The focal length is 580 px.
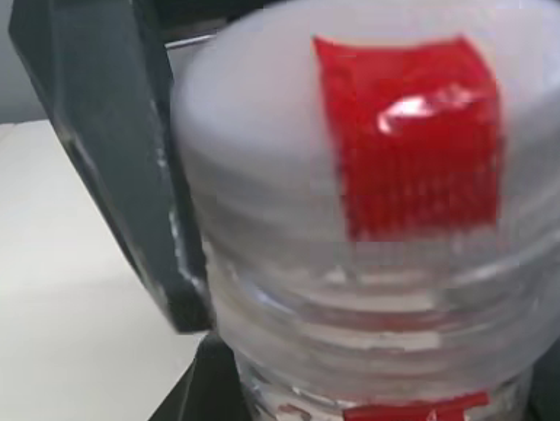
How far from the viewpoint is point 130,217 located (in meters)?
0.056

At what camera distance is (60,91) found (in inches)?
2.44

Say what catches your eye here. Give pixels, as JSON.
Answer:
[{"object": "bottle", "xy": [392, 353]}]

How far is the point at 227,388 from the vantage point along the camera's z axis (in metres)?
0.065

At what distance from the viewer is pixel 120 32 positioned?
0.063 m

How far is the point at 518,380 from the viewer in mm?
56

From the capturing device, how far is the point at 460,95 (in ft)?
0.163
